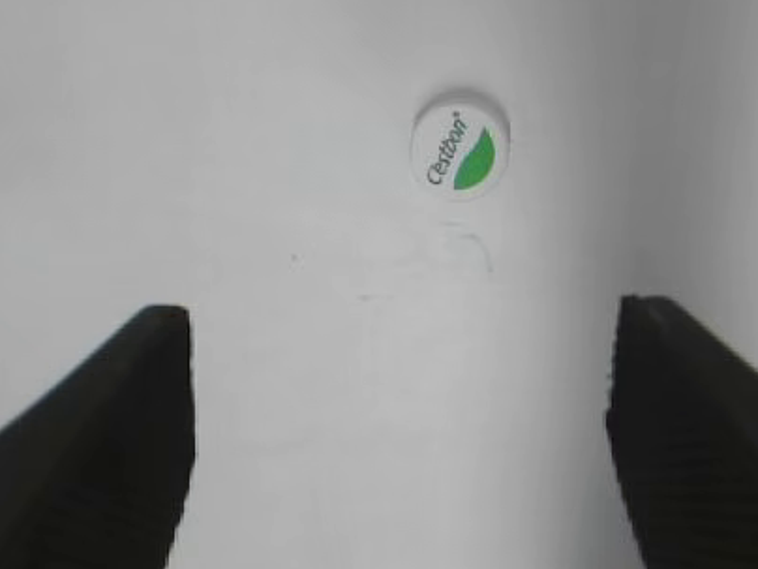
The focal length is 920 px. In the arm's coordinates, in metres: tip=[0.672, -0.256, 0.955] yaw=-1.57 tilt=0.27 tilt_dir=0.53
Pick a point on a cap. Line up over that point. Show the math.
Cap: pixel (458, 149)
Going straight down, the gripper lands at: (468, 157)
Error right in the image ≈ -0.003 m
Error up in the image ≈ 0.003 m
Image right, in the arm's axes = (cos(yaw), sin(yaw)) = (cos(-1.57), sin(-1.57)) = (0.001, -1.000)
Image up, in the arm's axes = (-sin(yaw), cos(yaw)) = (1.000, 0.001)
Move = error right × image right + error up × image up = -0.003 × (0.001, -1.000) + 0.003 × (1.000, 0.001) = (0.003, 0.003) m
New position = tip + move = (0.672, -0.256) + (0.003, 0.003) = (0.675, -0.253) m
Distance to move = √(0.003² + 0.003²) = 0.004 m
Lined up before the move (within 0.02 m)? 0.004 < 0.02, so yes
